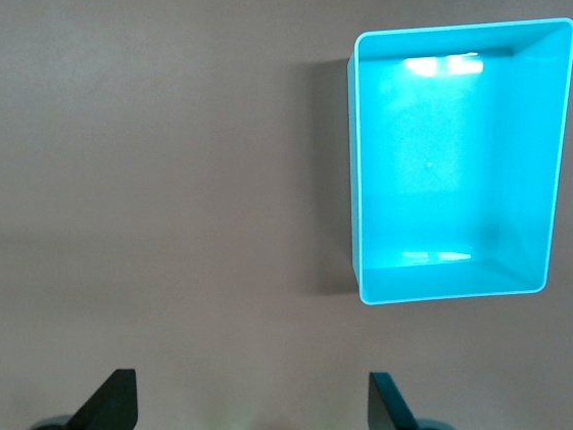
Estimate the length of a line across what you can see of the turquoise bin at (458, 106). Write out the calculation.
Real size ≈ 32.5 cm
Edge pixels: (461, 26), (468, 296)
Size in the image = √((468 - 461)² + (296 - 26)²) = 270 px
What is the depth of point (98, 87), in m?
0.527
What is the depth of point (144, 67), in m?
0.522
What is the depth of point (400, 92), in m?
0.536
